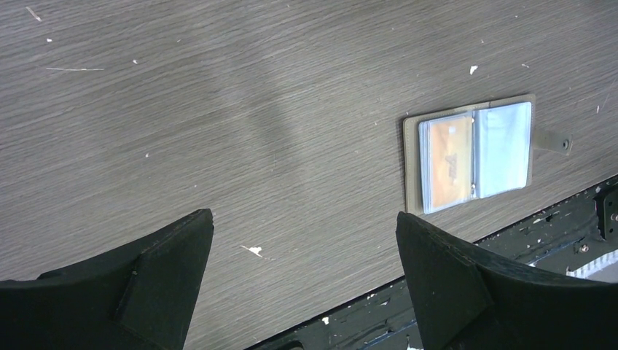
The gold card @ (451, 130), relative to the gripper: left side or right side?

right

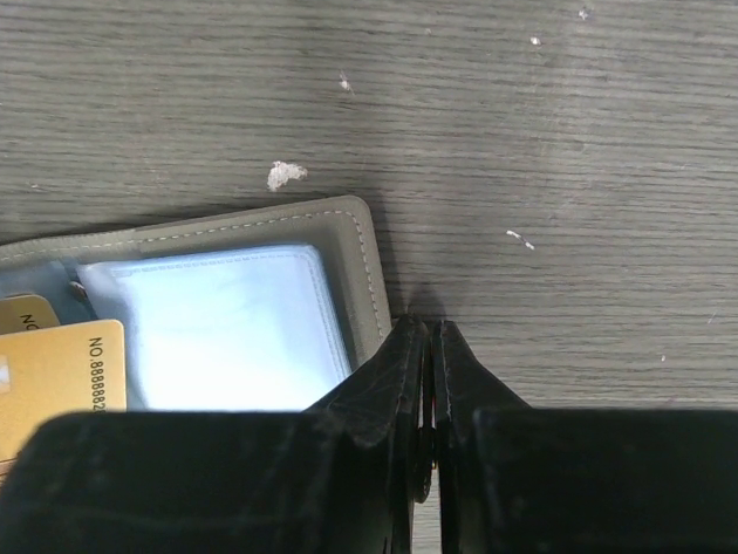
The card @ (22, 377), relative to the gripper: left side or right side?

left

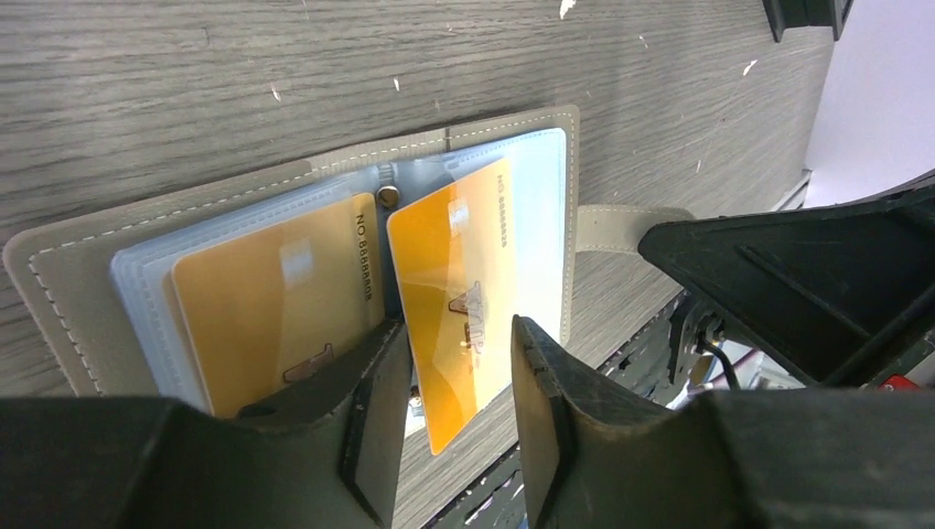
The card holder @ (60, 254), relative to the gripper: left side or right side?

left

